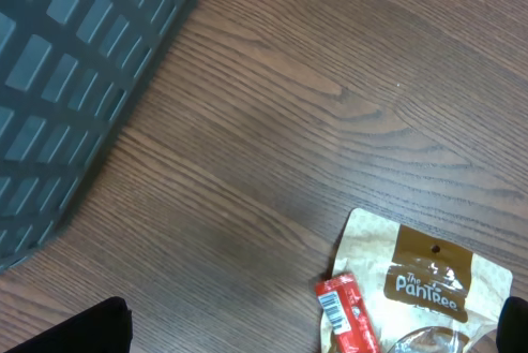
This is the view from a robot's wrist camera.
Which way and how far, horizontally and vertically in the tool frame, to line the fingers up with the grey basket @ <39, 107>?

0.137 m left; 0.034 m up.

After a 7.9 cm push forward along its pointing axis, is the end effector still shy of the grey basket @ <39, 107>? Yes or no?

Yes.

